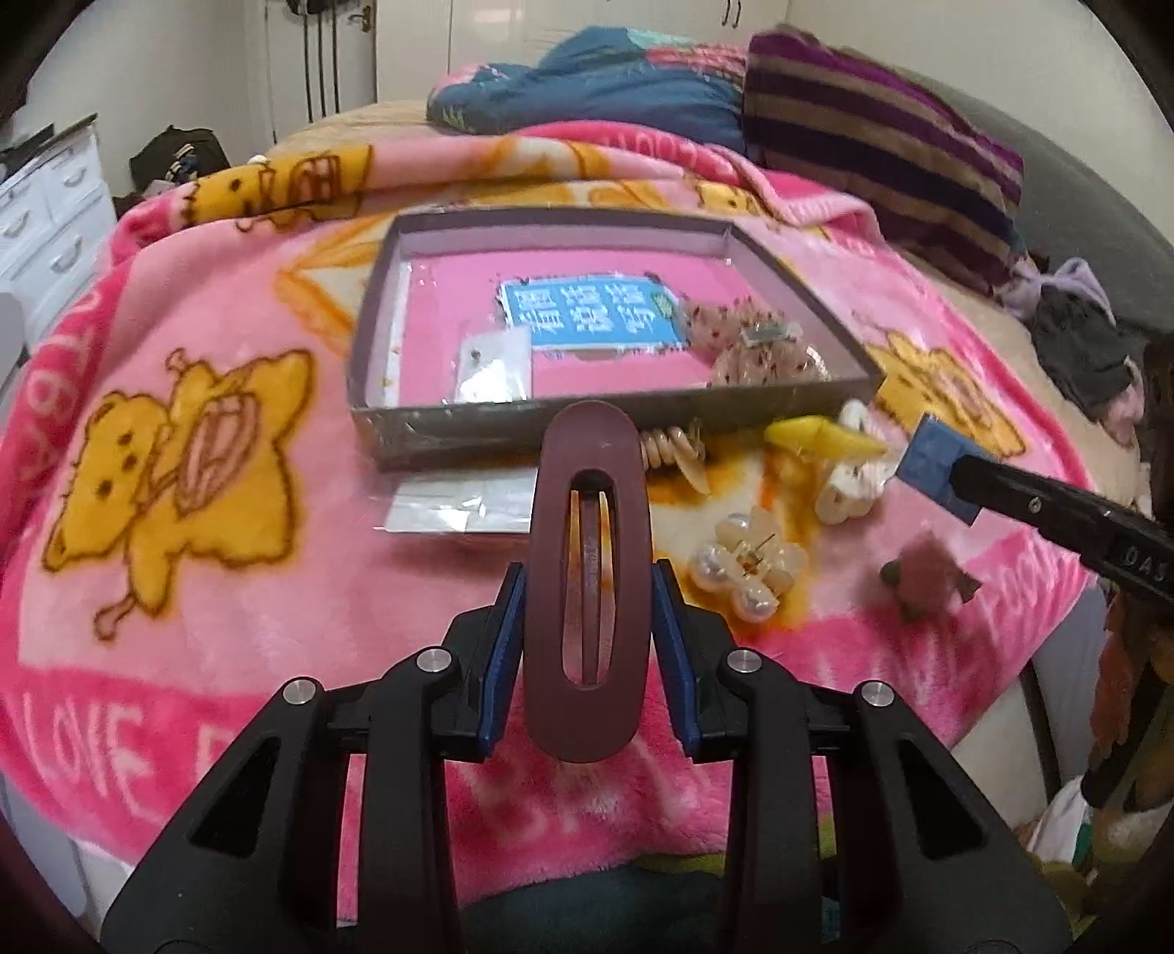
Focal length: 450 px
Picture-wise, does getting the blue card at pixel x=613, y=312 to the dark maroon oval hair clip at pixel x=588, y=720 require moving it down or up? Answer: down
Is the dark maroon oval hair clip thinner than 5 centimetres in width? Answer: yes
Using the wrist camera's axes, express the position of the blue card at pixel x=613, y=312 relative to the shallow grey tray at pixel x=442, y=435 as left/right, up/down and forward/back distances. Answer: right by 7.9 centimetres; up by 9.0 centimetres; forward by 10.5 centimetres
